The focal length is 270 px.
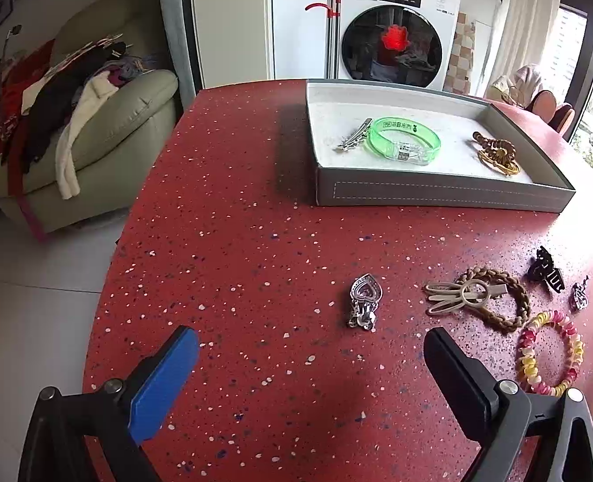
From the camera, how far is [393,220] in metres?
0.193

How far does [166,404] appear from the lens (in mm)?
75

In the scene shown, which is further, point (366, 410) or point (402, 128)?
point (402, 128)

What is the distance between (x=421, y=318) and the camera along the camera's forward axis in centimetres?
14.3

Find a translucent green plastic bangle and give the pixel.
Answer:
[403, 141]

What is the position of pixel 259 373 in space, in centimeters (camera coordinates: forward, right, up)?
(12.9, -2.0, -6.8)

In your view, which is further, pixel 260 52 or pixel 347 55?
pixel 347 55

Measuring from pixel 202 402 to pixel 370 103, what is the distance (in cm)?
37.4

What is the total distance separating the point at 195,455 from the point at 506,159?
1.250 ft

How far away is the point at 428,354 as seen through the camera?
3.83 inches

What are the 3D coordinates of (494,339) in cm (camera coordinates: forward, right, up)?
(12.8, 12.3, -6.1)

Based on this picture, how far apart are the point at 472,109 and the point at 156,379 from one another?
469mm

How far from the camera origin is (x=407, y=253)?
0.174 meters

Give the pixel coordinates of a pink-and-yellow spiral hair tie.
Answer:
[551, 353]

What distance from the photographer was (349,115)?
30.3 cm

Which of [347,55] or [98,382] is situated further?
[347,55]

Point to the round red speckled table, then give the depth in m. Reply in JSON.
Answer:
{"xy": [242, 258], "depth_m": 0.177}

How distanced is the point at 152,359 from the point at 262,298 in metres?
0.084

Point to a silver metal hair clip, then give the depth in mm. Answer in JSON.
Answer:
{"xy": [352, 136], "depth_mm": 252}

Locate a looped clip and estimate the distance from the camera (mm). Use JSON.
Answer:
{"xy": [480, 297], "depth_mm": 138}

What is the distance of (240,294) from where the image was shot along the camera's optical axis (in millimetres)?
161

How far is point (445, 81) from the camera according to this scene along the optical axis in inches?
43.94

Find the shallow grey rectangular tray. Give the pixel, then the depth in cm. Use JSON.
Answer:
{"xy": [440, 194], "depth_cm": 19.0}
